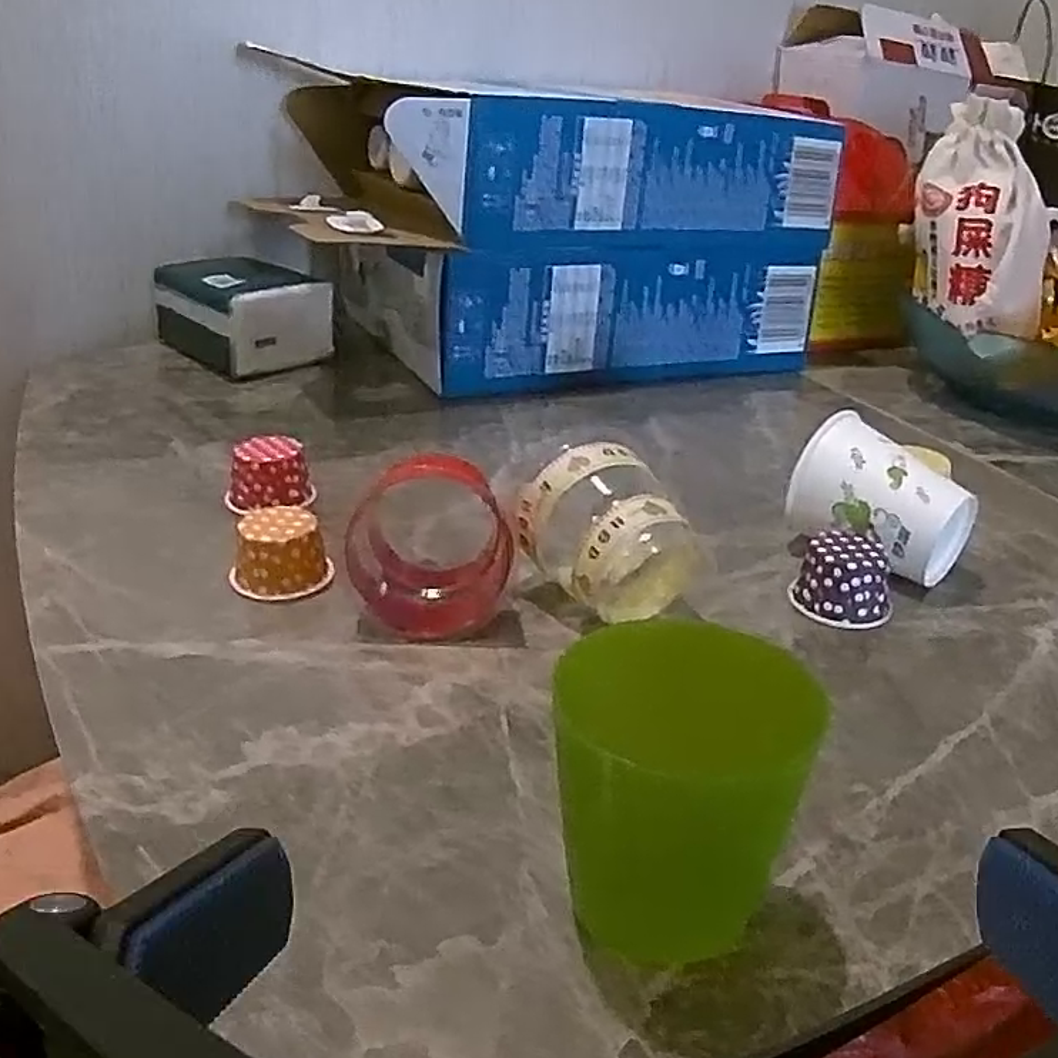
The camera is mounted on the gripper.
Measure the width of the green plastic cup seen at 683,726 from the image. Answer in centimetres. 6.1
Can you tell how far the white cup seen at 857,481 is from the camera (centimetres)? 49.9
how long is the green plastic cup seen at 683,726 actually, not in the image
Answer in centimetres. 9.7
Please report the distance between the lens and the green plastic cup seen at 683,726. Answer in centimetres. 29.7
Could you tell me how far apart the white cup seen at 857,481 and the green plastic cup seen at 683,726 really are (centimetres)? 24.0
